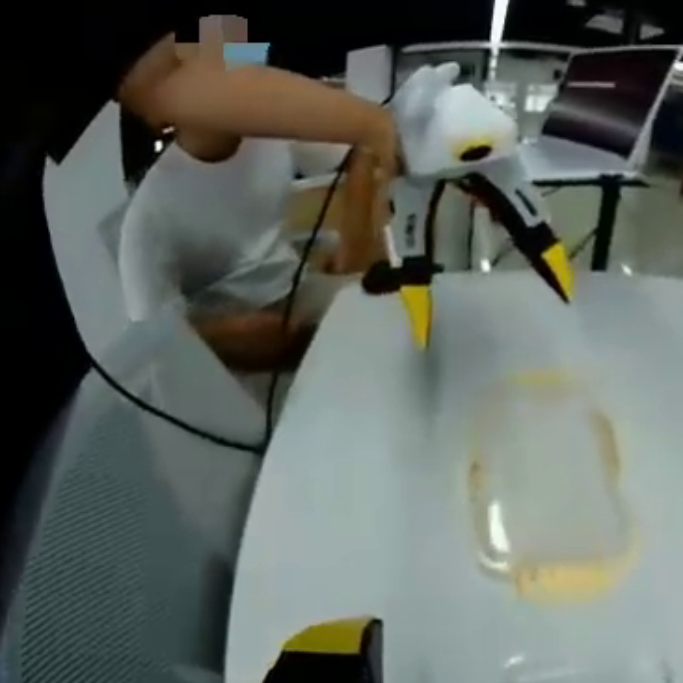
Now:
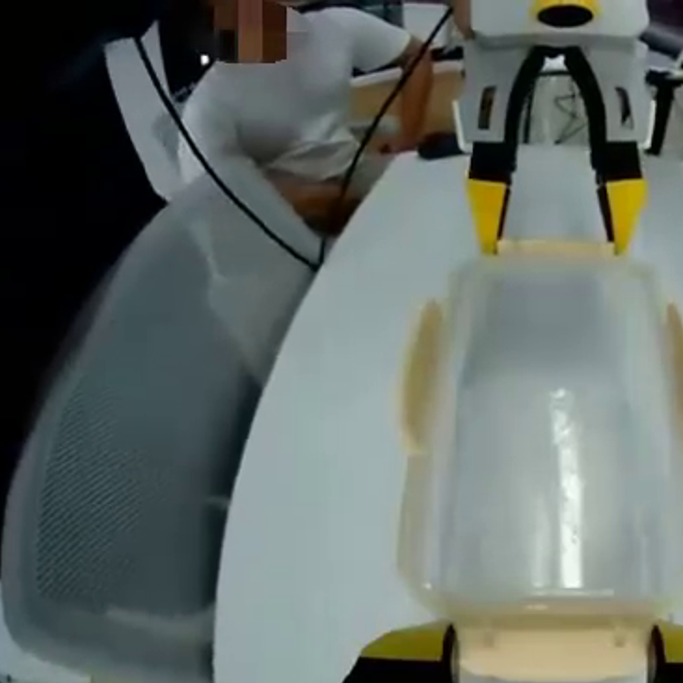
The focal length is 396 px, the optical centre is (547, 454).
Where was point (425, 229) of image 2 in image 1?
[381, 398]
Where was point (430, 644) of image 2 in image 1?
on the gripper
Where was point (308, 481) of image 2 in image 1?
out of view
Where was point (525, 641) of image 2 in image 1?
out of view
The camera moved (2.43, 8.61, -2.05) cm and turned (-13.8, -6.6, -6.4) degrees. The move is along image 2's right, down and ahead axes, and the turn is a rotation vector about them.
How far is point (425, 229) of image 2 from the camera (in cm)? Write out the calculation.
In image 1: (381, 398)
Lens distortion: too large to triangulate
Estimated depth: about 34.9 cm
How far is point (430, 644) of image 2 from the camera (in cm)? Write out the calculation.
In image 1: it moves with the camera, so can't triangulate
Estimated depth: about 9.2 cm
